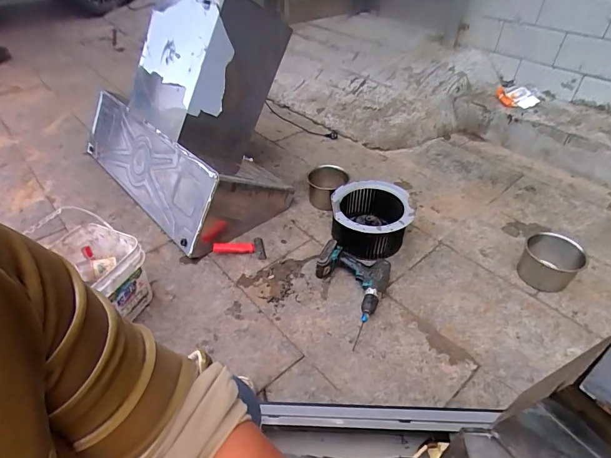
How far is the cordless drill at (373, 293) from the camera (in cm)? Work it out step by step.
Endpoints: (332, 239), (354, 350)
Real span ≈ 31.2 cm
Span in the image = √((354 − 332)² + (350 − 239)²) = 113 px
Focal length ≈ 370 px
Distance = focal length × real span / span in the image = 370 × 31.2 / 113 = 102.2 cm
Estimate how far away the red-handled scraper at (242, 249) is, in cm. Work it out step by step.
Endpoints: (212, 244), (265, 252)
Real span ≈ 16.5 cm
Span in the image = √((265 − 212)² + (252 − 244)²) = 54 px
Distance = focal length × real span / span in the image = 370 × 16.5 / 54 = 113.1 cm
